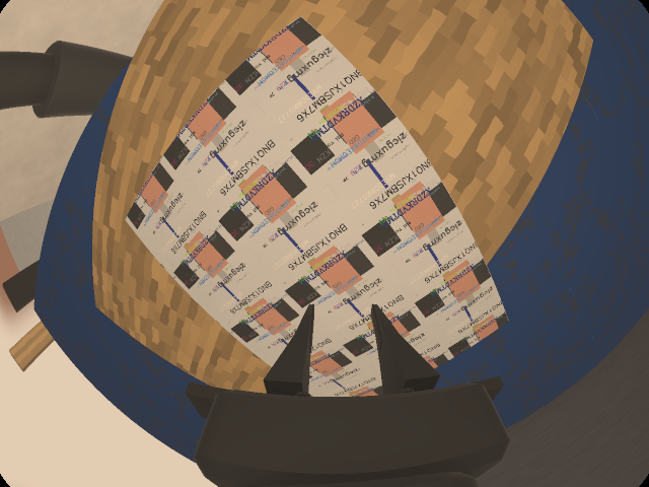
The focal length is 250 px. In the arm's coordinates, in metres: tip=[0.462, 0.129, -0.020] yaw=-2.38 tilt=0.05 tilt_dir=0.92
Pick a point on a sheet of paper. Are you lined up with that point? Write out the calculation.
Sheet of paper: at (314, 219)
Where the gripper would land: (342, 280)
Gap right in the picture ≈ -0.019 m
Gap up in the picture ≈ 0.045 m
Picture right, in the arm's axes = (cos(yaw), sin(yaw)) = (cos(-2.38), sin(-2.38)) = (-0.724, -0.690)
Picture up, in the arm's axes = (-sin(yaw), cos(yaw)) = (0.690, -0.724)
Move = gap right · picture right + gap up · picture up = -0.019 · (-0.724, -0.690) + 0.045 · (0.690, -0.724) = (0.045, -0.019) m
New position = tip + move = (0.462, 0.129) + (0.045, -0.019) = (0.507, 0.110) m
Distance to move = √(0.045² + (-0.019)²) = 0.049 m
Lined up (within 0.02 m)? 0.049 ≥ 0.02, so no
